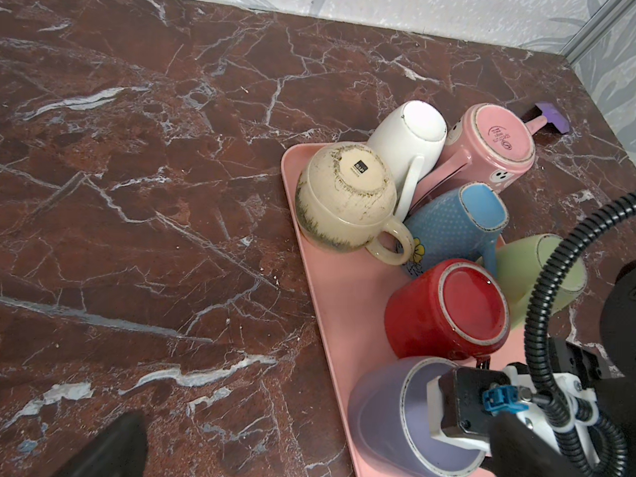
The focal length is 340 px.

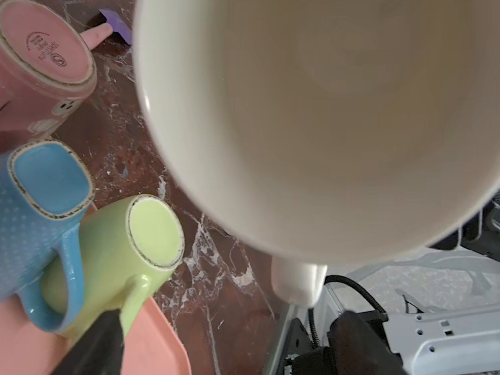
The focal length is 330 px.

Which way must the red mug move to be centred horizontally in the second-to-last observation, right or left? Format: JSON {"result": "left"}
